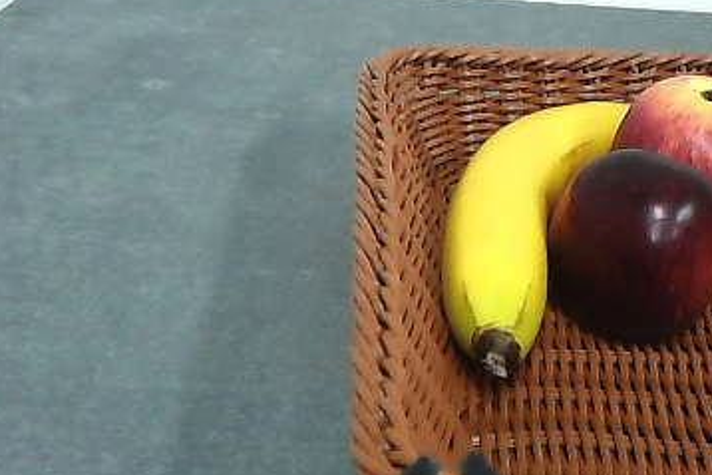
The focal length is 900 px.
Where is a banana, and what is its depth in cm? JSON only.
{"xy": [508, 235], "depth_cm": 30.8}
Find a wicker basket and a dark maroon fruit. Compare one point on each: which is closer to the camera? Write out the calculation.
Wicker basket: pixel (396, 305), depth ~ 24.3 cm
Dark maroon fruit: pixel (639, 239), depth ~ 30.0 cm
Depths: 24.3 < 30.0
Closer to the camera: wicker basket
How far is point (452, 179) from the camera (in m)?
0.418
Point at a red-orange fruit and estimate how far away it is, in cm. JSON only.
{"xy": [711, 140], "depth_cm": 33.7}
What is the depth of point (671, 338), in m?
0.330
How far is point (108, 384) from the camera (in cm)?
30.5
